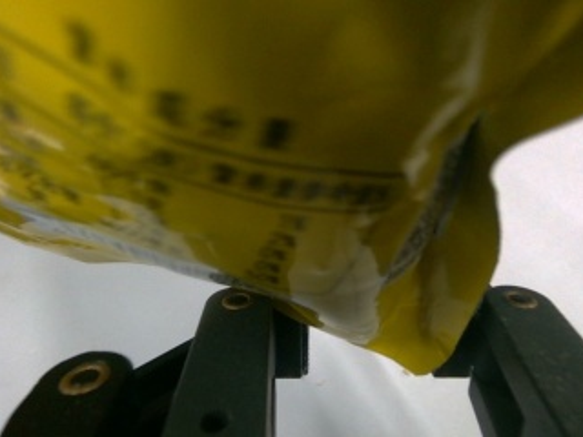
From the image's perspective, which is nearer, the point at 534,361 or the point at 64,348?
the point at 534,361

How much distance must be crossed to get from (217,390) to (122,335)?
0.12 metres

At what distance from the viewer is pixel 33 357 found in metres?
0.16

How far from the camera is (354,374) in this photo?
13.2cm

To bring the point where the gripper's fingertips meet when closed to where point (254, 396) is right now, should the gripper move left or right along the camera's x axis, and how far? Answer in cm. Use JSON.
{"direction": "left", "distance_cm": 2.3}

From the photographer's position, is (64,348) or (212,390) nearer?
(212,390)

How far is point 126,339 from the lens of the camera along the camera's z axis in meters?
0.15

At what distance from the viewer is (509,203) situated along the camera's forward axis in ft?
0.55

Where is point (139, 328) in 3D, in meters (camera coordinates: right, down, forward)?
(-0.058, 0.042, 0.156)

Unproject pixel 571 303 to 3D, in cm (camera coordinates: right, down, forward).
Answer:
(10.1, 3.1, 13.4)

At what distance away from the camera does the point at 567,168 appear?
17.4cm

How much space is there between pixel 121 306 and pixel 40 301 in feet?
0.12

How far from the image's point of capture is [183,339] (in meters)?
0.15

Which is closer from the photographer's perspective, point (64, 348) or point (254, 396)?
point (254, 396)

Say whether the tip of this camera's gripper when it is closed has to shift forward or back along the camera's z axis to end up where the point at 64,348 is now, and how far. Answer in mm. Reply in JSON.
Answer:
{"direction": "forward", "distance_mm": 45}

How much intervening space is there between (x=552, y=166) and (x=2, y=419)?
0.24 metres

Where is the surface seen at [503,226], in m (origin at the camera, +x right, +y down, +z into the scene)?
(0.089, 0.003, 0.159)

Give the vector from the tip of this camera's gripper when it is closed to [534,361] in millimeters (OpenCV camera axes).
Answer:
(17, 15, -56)

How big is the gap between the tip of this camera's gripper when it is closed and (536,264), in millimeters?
85

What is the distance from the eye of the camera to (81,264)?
18.0 centimetres

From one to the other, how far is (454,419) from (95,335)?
0.13 m

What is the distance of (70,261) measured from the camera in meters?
0.18

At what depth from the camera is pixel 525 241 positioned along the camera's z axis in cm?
15.3

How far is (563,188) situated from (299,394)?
0.14 m
